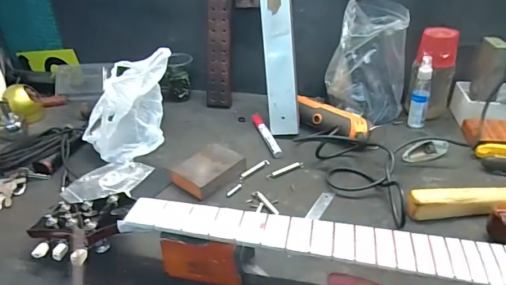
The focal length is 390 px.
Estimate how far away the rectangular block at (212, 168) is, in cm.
61.8
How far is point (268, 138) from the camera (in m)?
0.713
